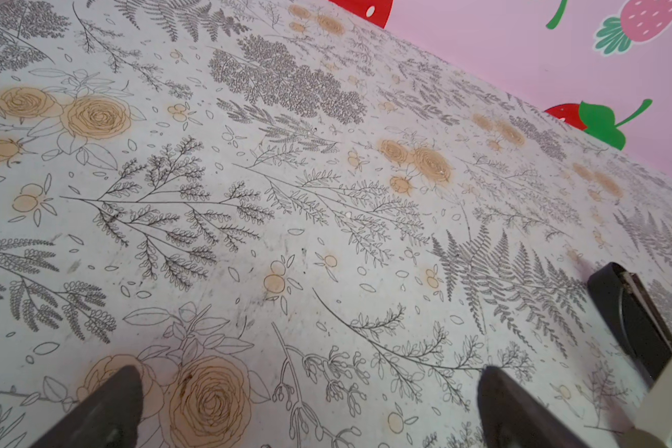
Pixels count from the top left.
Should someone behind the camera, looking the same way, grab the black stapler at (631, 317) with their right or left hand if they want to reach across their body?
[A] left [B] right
A
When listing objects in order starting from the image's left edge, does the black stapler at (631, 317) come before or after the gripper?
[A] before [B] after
B
